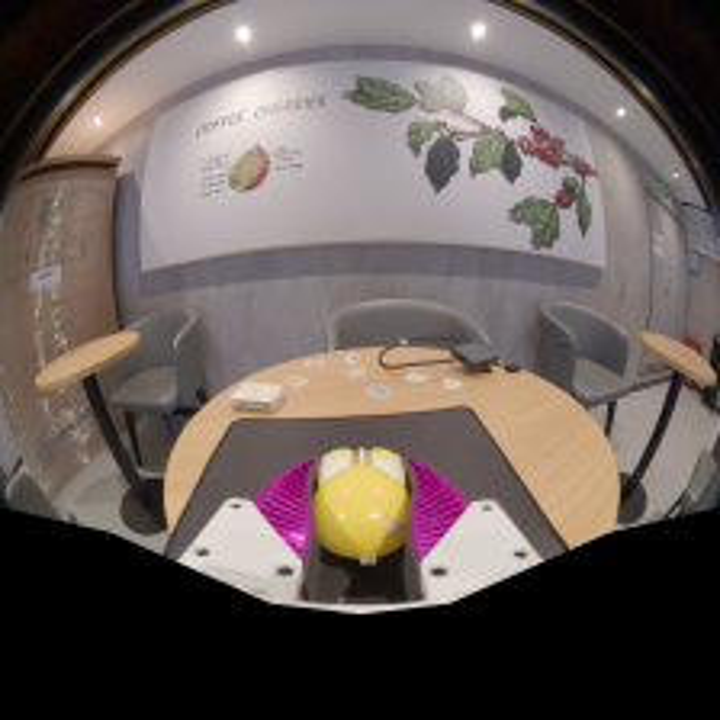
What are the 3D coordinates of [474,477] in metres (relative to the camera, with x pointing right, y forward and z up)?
(0.102, 0.223, -0.106)

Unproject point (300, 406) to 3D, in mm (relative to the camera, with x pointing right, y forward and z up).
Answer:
(-80, 365, -63)

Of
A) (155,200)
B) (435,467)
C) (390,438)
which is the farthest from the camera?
(155,200)

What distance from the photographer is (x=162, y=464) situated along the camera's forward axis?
1247mm

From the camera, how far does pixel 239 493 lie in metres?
0.207

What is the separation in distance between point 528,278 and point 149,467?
2.466 metres

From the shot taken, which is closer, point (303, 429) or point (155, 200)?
point (303, 429)

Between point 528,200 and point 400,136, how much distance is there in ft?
2.513

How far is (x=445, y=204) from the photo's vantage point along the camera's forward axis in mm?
1187

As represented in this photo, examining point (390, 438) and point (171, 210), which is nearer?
point (390, 438)

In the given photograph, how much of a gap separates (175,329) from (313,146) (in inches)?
50.63

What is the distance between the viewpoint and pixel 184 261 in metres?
1.284

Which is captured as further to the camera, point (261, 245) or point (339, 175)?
point (261, 245)

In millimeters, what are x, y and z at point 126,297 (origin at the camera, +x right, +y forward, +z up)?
(-1586, 1364, 418)

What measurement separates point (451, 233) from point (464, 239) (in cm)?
7.5

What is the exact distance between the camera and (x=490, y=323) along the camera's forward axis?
4.801 feet

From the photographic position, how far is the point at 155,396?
110.6 cm

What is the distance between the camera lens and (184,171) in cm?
105.9

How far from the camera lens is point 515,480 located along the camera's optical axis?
0.210 metres

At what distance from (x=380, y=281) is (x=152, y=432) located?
5.939 feet

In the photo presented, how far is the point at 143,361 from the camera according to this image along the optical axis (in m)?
1.342

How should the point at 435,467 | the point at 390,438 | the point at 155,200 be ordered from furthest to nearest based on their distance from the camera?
the point at 155,200 → the point at 390,438 → the point at 435,467

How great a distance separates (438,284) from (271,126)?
1.235 m
